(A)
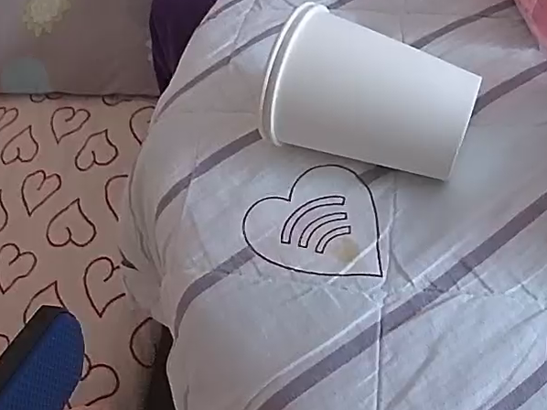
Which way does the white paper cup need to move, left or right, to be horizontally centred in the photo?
left
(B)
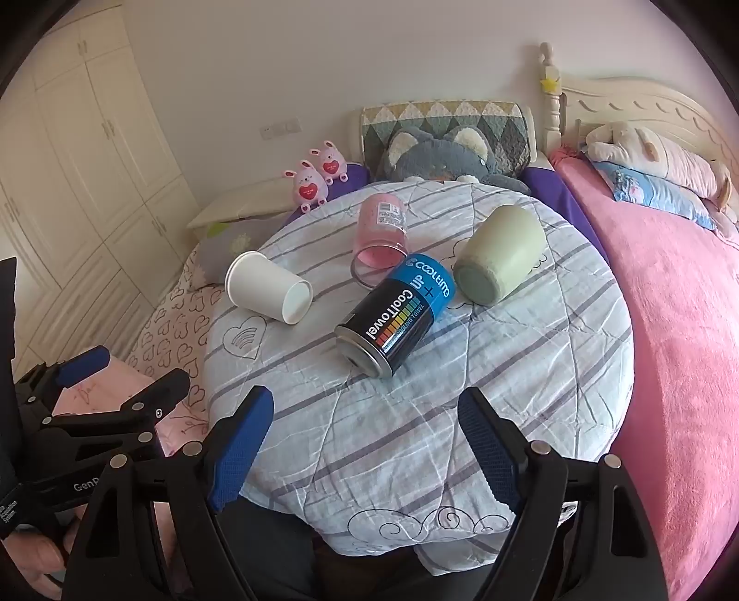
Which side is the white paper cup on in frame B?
left
